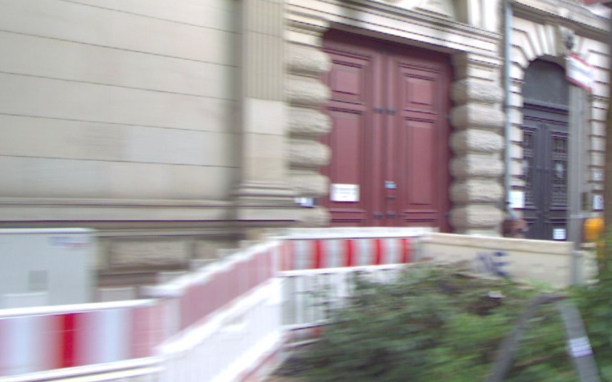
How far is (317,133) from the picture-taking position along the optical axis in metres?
9.25

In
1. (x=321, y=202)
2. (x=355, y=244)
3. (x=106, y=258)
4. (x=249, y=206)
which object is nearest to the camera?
(x=355, y=244)

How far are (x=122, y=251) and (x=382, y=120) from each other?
4.47 metres

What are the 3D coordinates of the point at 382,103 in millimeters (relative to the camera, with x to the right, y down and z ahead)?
(1174, -1260, 10330)

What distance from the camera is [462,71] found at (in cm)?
1112

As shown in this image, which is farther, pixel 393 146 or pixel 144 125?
pixel 393 146

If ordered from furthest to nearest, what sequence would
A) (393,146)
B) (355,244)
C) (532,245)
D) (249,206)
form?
(393,146) > (249,206) > (355,244) > (532,245)

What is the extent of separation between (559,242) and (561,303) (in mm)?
995

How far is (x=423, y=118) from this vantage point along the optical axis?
35.6ft

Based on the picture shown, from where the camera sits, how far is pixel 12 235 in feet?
21.9

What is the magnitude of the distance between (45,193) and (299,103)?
10.9 ft

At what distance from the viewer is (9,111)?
7.26m

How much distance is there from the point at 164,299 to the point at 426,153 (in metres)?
7.83

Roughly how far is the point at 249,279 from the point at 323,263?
131 centimetres

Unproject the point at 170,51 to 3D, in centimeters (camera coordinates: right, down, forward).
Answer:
(-153, -154, 818)

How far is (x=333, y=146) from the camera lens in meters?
9.82

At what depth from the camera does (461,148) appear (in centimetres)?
1104

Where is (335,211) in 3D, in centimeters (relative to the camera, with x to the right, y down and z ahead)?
(45, 28, 988)

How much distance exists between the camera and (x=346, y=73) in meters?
9.97

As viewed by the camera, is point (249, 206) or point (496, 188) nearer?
point (249, 206)

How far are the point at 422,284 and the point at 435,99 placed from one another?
564 cm

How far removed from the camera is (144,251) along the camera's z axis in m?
7.81

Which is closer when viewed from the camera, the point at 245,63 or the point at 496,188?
the point at 245,63
